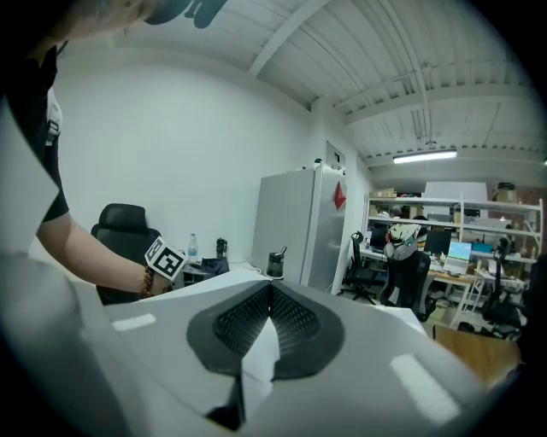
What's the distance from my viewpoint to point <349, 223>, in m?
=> 1.729 meters
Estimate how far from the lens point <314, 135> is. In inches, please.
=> 55.5 inches
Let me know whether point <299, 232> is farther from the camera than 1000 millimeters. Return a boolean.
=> false
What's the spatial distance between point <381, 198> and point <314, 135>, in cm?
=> 205.6 centimeters
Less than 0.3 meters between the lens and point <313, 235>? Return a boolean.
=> false
